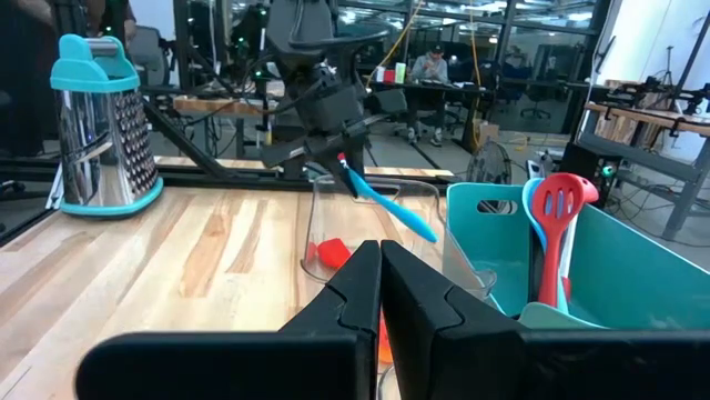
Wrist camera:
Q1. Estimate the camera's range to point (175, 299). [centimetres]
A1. 39.8 centimetres from the camera.

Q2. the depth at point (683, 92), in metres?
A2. Depth: 2.805 metres.

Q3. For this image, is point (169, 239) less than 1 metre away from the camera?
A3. Yes

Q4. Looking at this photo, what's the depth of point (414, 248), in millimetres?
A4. It's 552 millimetres away.

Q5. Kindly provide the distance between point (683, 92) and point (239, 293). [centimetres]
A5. 373.9 centimetres

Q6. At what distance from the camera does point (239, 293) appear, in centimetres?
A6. It's about 41.7 centimetres away.

